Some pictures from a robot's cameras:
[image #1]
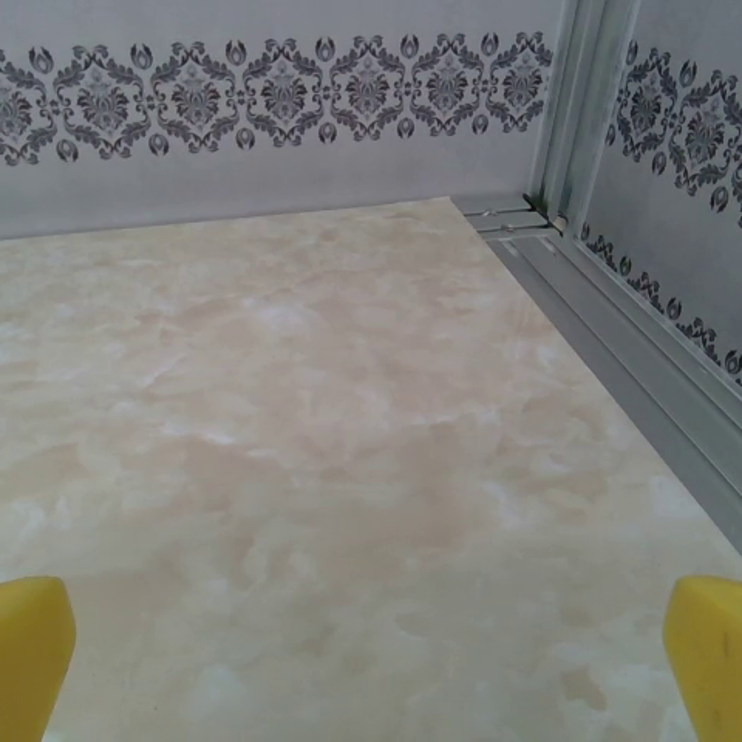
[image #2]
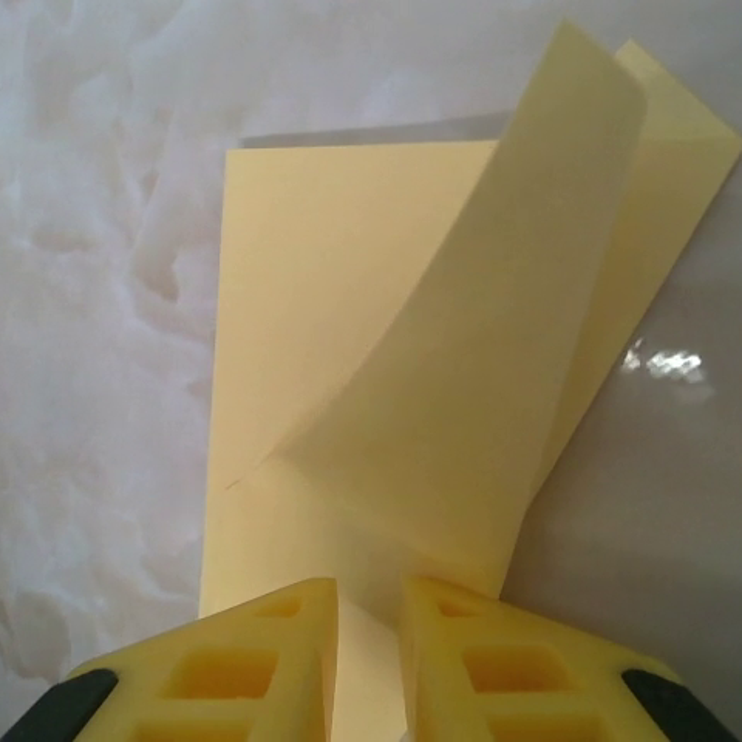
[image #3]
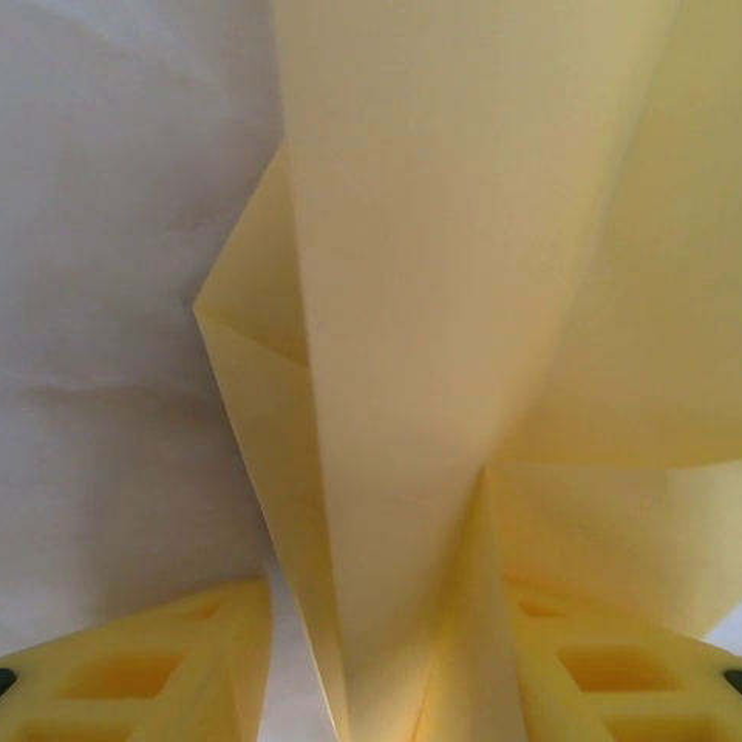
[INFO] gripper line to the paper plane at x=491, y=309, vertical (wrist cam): Up: 4.3cm
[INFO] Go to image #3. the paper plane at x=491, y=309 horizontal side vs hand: Right
